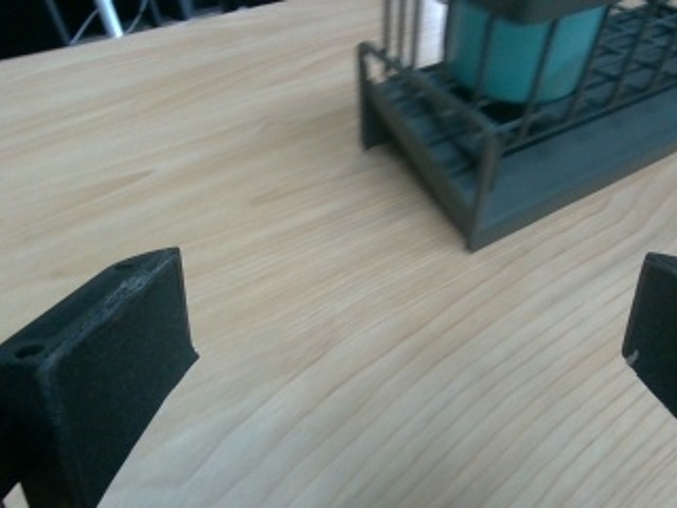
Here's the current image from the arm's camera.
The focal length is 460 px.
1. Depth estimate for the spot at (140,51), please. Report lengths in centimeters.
Roughly 35 cm
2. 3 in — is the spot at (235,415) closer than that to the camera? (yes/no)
No
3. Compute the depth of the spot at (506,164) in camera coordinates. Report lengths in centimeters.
Roughly 21 cm
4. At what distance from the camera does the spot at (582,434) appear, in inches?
Roughly 6 in
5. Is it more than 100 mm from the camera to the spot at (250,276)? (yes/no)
Yes
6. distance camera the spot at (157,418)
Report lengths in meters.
Roughly 0.15 m
